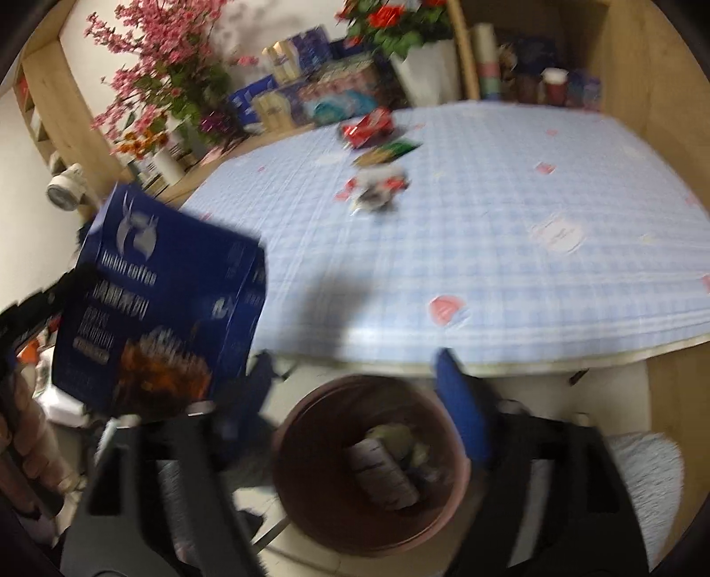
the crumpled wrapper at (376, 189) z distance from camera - 325 mm
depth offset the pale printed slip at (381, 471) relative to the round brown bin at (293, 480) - 95 mm
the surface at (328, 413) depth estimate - 397 mm
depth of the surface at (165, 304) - 142 mm
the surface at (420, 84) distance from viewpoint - 517 mm
